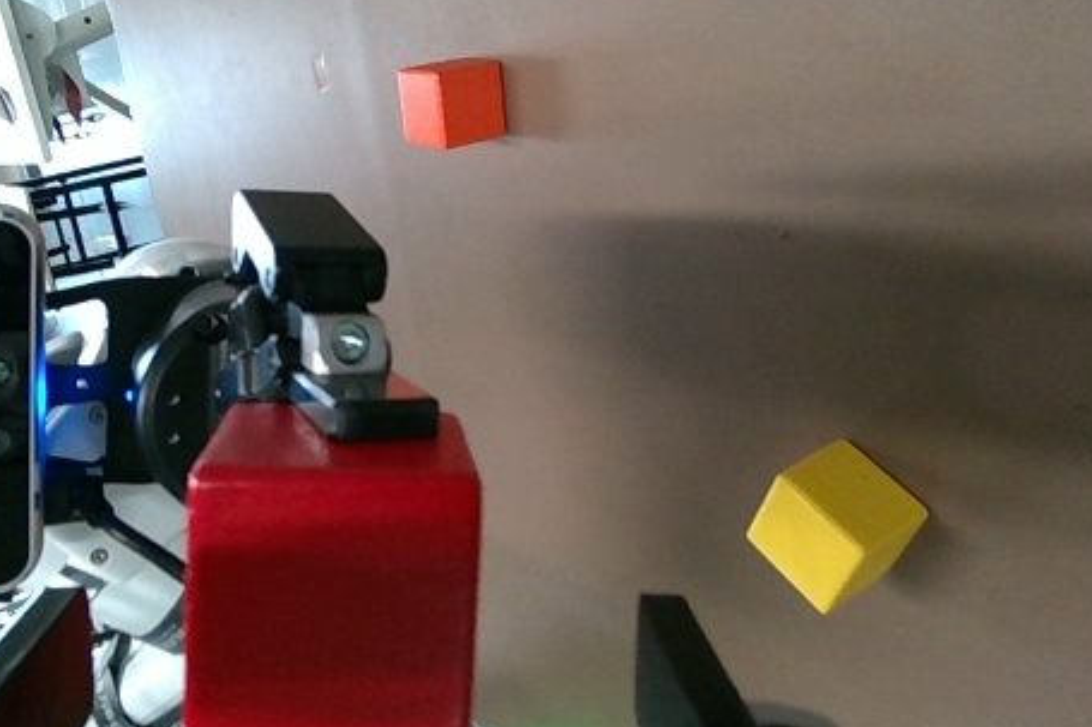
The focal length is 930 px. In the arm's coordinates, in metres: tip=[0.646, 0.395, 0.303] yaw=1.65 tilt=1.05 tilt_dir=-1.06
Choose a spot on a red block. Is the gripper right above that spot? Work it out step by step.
Red block: at (330, 596)
Spot straight below the gripper: (475, 565)
Offset right in the image ~ -0.015 m
Offset up in the image ~ -0.007 m
Image right, in the arm's axes = (cos(yaw), sin(yaw)) = (cos(1.65), sin(1.65)) = (-0.079, 0.997)
Image up, in the arm's axes = (-sin(yaw), cos(yaw)) = (-0.997, -0.079)
Move = offset right * image right + offset up * image up = -0.015 * (-0.079, 0.997) + (-0.007) * (-0.997, -0.079) = (0.008, -0.014) m
Goal = tip + move = (0.646, 0.395) + (0.008, -0.014) = (0.654, 0.381) m
Distance to move = sqrt(0.008**2 + (-0.014)**2) = 0.016 m
Lined up (within 0.02 m)? 0.016 < 0.02, so yes
